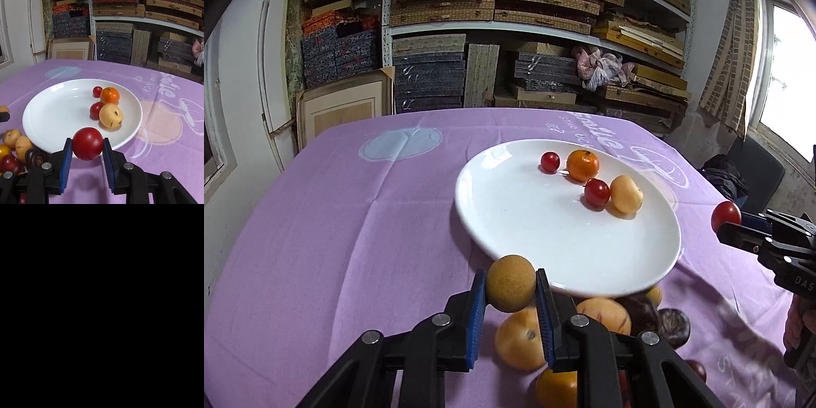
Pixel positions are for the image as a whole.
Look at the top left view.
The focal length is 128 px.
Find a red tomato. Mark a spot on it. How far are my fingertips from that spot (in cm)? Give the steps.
Where the fingertips would meet: at (88, 145), depth ≈ 12.9 cm
Red tomato: at (88, 146), depth ≈ 10.9 cm
Forward = object depth − fingertip depth = 10.9 − 12.9 = -2.0 cm
Right of the fingertips ≈ 0.0 cm
Down from the fingertips ≈ -0.4 cm
Distance = √(forward² + right² + down²) = √((-2.0)² + 0.0² + (-0.4)²) = 2.0 cm
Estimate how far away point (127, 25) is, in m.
1.020
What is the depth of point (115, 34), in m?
1.134
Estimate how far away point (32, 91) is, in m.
0.424
